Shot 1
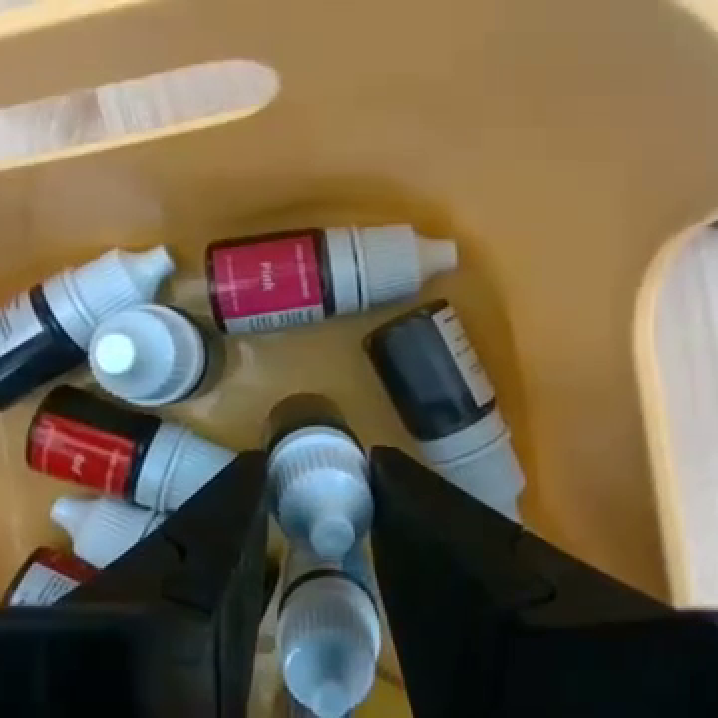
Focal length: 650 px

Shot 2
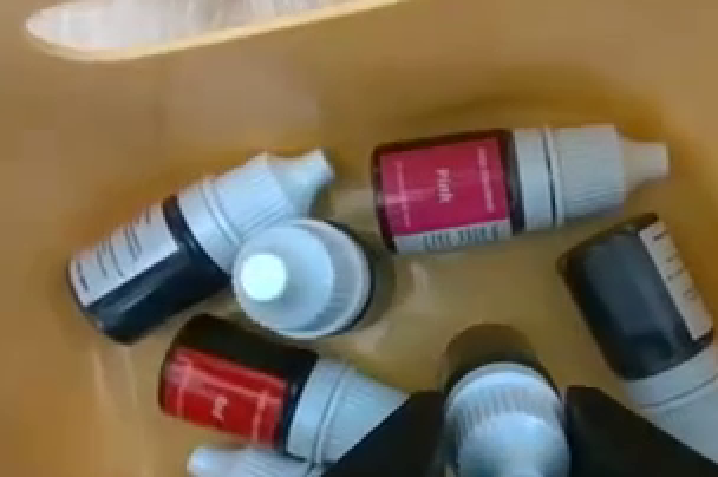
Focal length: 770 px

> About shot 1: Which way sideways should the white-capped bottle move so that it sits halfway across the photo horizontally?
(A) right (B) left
A
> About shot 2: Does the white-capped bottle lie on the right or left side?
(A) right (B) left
B
